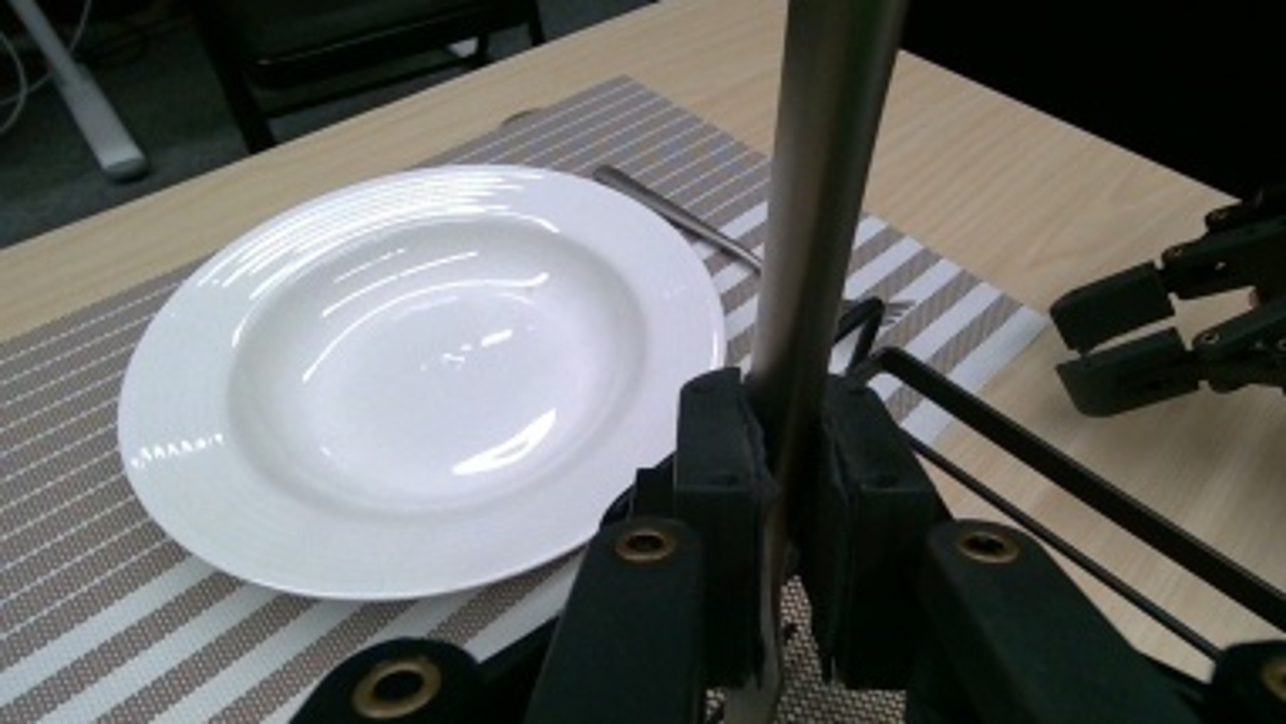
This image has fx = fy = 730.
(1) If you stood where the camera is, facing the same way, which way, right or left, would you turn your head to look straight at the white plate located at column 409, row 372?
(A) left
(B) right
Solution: A
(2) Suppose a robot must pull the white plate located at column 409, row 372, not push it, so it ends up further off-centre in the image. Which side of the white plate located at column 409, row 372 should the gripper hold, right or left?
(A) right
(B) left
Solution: B
